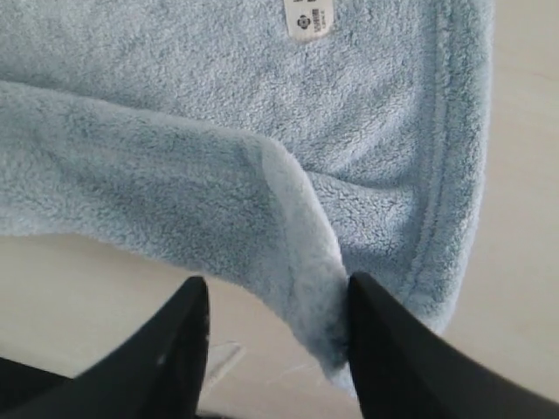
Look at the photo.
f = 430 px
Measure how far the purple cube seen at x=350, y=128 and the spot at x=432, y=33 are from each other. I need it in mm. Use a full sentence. I don't see a purple cube.
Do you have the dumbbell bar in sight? no
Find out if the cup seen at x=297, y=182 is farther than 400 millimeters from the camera The camera can't see the cup from here.
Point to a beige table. x=79, y=289
